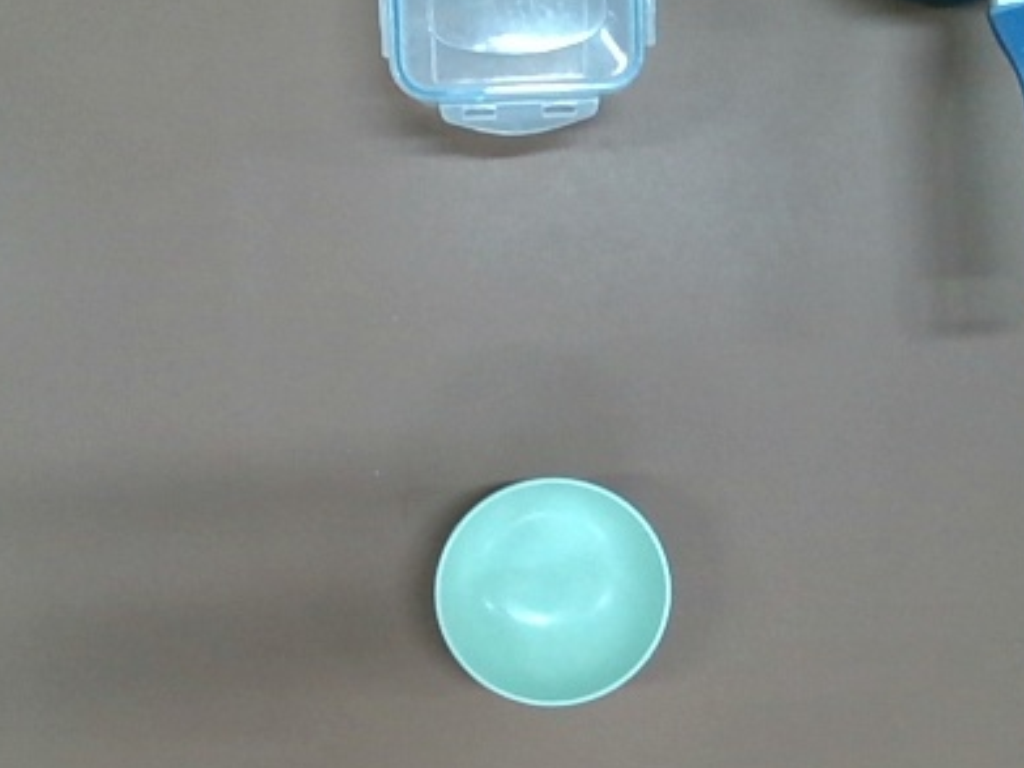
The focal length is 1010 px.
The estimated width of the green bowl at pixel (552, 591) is 13.9 centimeters.
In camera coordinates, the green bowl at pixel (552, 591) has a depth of 62.3 centimeters.
